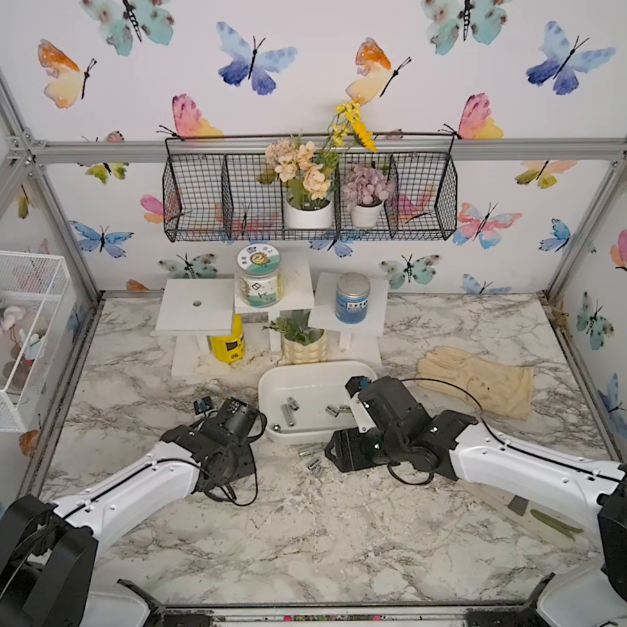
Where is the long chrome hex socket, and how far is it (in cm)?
(290, 408), 100.9 cm
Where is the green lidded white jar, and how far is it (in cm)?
(259, 264), 84.1 cm
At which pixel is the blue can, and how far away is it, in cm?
(351, 293), 90.6 cm
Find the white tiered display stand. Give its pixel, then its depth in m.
(193, 311), 0.991 m
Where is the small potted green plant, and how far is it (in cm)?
(300, 344), 100.3 cm
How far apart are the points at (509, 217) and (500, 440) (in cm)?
71.8
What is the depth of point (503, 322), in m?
1.183
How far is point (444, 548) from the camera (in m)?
0.849
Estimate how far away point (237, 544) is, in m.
0.851
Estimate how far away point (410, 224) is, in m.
1.118
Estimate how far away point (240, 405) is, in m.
0.703
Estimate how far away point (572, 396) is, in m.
1.047
